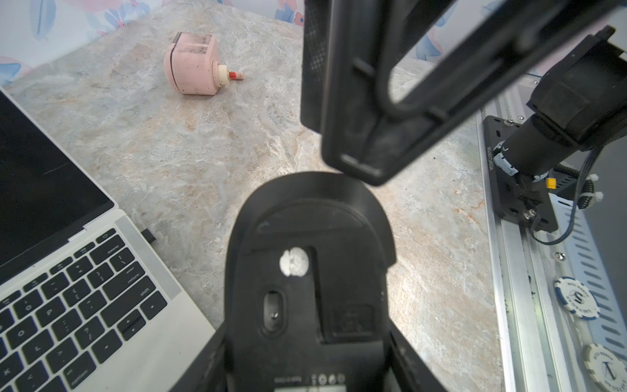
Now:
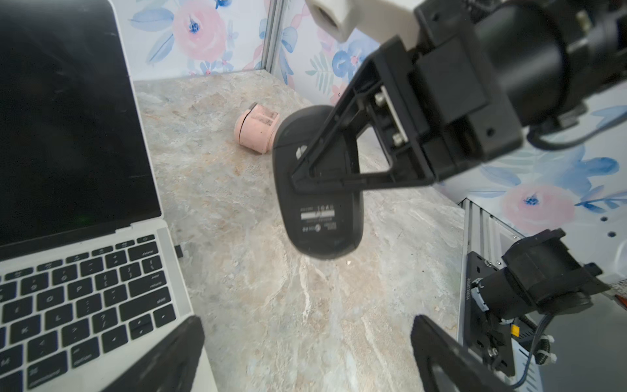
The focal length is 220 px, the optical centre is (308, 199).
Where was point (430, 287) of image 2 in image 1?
[446, 172]
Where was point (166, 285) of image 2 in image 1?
[145, 275]
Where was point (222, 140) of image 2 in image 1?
[162, 97]
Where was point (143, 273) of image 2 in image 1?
[115, 272]
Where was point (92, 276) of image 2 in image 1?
[59, 295]
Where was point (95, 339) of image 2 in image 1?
[86, 354]
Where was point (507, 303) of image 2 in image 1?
[539, 156]
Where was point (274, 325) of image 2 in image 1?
hidden
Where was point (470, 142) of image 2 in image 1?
moved
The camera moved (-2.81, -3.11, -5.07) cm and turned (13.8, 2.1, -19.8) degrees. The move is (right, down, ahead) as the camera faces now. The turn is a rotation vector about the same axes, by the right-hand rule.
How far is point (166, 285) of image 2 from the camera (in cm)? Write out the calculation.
In image 1: (145, 275)
Lens distortion: small
With the camera's turn undone = (145, 275) rotated by (-13.8, -2.1, 19.8) degrees = (89, 271)
Disparity in x = 89 - 166 = -77 px
Pixels from centre = 89 - 308 = -219 px
Depth = (focal length * move right - pixels from centre * move ahead) / disparity = (220 * (-2.81) - (-219) * (-5.07)) / (-77) = (-618.2 - 1110.33) / (-77) = -1728.53 / (-77) = 22.4 cm
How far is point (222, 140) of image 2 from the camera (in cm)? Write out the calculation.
In image 1: (162, 97)
Lens distortion: small, but non-square pixels can throw off triangulation
Depth: about 42.2 cm
